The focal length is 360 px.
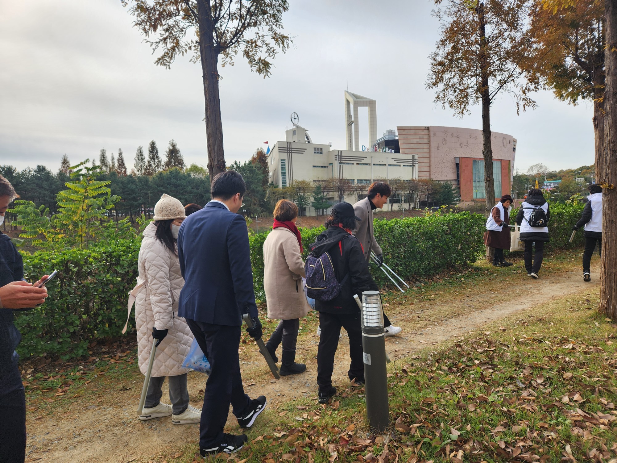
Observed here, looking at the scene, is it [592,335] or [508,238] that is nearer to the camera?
[592,335]

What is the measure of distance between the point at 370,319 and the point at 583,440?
5.65 ft

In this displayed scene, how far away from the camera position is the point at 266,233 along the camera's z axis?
846cm

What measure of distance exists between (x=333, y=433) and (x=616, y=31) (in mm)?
6159

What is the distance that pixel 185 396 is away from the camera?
3.49 m

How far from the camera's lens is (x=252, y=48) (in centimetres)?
818

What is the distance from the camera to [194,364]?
311 cm

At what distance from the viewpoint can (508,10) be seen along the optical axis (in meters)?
9.96

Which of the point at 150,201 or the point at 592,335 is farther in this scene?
the point at 150,201

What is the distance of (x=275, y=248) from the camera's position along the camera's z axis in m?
4.17

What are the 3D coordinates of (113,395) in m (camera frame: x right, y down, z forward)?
(-2.22, 1.87, 4.14)

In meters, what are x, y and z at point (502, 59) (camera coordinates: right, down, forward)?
(5.42, -4.81, 10.20)

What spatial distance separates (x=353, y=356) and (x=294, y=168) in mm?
64698

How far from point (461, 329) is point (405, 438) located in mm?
3219

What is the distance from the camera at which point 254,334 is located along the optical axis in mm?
2807

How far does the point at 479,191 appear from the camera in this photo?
79.2 meters

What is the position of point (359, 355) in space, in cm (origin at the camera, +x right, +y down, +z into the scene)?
(54, 130, 383)

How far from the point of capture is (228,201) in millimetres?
3055

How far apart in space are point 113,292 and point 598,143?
8.60m

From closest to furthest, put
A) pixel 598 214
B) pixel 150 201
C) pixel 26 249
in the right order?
pixel 26 249
pixel 598 214
pixel 150 201

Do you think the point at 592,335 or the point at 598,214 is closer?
the point at 592,335

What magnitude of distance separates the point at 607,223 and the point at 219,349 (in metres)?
5.62

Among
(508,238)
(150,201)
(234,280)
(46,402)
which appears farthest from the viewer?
(150,201)
